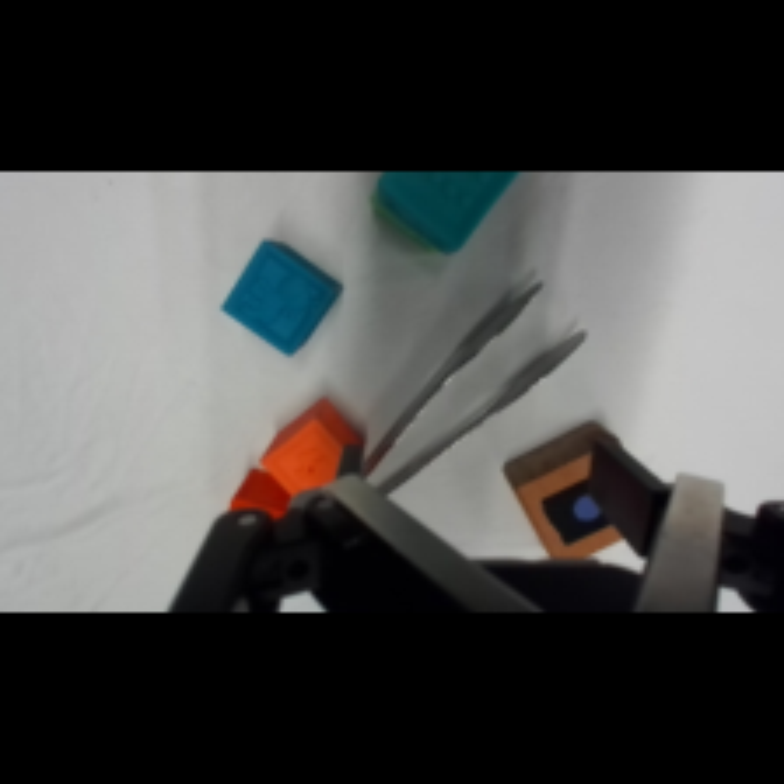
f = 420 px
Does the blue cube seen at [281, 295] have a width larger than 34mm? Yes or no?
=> Yes
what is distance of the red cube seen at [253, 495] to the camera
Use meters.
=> About 0.33m
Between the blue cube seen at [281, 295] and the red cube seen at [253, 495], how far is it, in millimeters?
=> About 155mm
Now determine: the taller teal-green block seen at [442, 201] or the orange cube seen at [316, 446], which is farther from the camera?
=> The orange cube
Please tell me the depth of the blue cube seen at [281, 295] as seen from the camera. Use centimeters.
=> About 28cm
